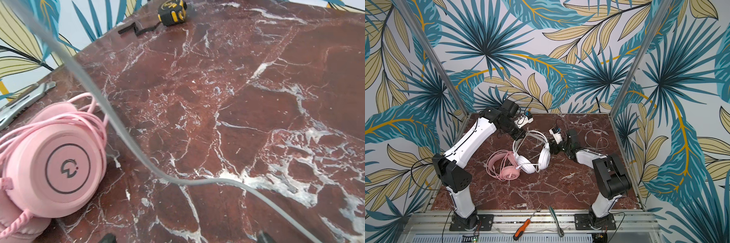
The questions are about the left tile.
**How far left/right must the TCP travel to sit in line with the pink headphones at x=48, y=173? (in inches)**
5.5 in to the left or so.

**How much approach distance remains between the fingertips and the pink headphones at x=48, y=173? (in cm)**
11.1 cm ahead.

